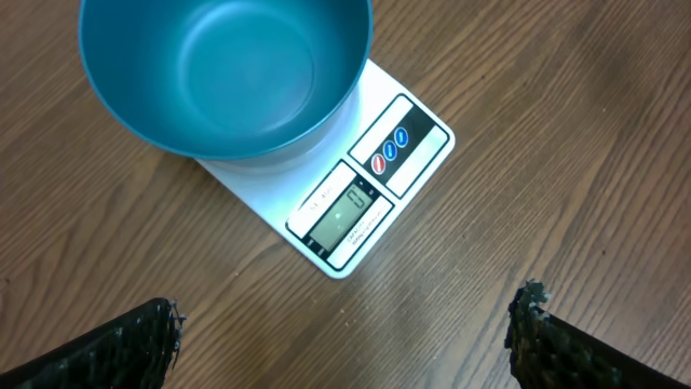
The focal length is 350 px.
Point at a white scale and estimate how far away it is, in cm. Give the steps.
Location: (332, 187)
Opposite edges: (269, 223), (395, 79)
Span in the image = sqrt((395 - 269)^2 + (223 - 79)^2) = 191 px
Real span: about 15.1 cm
Depth = focal length * real span / span in the image = 350 * 15.1 / 191 = 27.7 cm
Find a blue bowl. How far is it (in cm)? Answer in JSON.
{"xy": [221, 75], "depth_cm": 26.0}
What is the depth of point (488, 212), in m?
0.290
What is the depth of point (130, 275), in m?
0.273
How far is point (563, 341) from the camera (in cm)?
7.5
